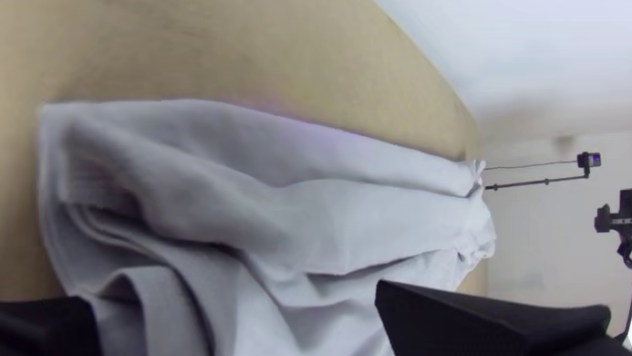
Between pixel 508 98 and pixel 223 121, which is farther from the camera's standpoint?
pixel 508 98

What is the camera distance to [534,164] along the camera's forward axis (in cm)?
143.4

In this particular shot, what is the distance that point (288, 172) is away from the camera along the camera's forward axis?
0.447 feet

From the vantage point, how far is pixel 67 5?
7.2 centimetres

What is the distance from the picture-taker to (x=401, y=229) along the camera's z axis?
0.207 meters

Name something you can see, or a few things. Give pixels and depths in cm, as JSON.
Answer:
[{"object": "t-shirt", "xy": [281, 229], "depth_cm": 11.8}]

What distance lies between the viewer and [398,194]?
211mm

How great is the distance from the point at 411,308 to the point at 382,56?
0.824 feet

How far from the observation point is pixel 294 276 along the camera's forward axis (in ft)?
0.416

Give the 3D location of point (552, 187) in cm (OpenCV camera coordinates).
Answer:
(128.4, 1.8, 135.5)

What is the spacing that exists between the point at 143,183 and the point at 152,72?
4.7cm

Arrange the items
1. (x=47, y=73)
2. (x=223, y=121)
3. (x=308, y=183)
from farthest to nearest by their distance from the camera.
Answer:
(x=308, y=183)
(x=223, y=121)
(x=47, y=73)

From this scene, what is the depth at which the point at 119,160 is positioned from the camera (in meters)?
0.077

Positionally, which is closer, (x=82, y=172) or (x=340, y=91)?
(x=82, y=172)

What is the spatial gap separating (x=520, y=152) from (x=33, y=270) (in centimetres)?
210.1

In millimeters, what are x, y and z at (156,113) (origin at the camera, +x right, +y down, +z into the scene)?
(-52, -23, 94)

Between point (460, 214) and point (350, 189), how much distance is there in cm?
22.9

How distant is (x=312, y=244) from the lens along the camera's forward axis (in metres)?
0.133
